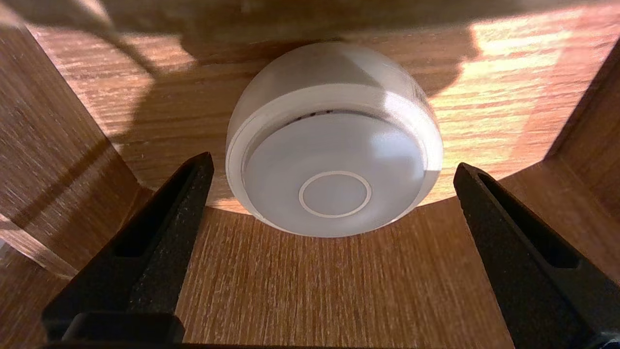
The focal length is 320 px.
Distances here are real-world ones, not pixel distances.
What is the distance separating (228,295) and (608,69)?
223mm

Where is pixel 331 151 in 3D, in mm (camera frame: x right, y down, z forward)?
(7, -9, 102)

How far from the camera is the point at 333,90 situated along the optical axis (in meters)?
0.094

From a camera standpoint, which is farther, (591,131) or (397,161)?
(591,131)

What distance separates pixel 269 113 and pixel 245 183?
30mm

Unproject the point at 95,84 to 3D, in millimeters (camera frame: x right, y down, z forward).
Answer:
(-101, -44, 148)

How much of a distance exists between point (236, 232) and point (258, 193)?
4.10 inches

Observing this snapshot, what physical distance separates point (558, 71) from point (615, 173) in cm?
5.5

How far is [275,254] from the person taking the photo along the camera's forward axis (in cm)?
20.6

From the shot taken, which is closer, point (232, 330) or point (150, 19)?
point (150, 19)

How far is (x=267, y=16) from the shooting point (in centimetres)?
12.7

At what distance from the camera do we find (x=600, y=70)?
14.5cm

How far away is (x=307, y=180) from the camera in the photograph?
0.110m

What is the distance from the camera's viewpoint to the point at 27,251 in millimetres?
133

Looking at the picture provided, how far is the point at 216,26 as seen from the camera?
0.129 m

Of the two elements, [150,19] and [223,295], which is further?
[223,295]

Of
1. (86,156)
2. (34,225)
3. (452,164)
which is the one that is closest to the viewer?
(34,225)

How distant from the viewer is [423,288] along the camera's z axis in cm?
18.1

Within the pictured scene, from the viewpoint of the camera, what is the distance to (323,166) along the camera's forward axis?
106 mm

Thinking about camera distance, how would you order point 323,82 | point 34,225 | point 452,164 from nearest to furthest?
point 323,82 < point 34,225 < point 452,164

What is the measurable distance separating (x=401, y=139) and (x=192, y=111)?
0.110 metres

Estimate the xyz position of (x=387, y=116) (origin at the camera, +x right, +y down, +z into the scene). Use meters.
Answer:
(0.024, -0.019, 0.097)

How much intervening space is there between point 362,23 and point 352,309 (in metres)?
0.149
